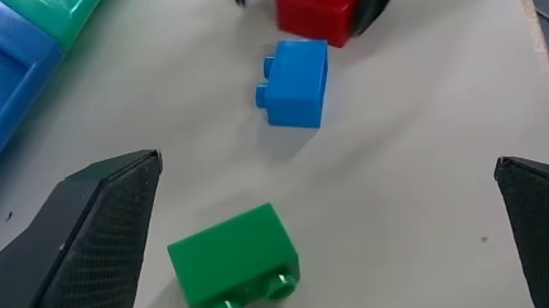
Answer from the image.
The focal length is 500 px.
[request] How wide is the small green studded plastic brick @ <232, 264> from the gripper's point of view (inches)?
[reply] 1.2 in.
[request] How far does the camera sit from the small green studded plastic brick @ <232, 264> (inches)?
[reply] 5.3 in.
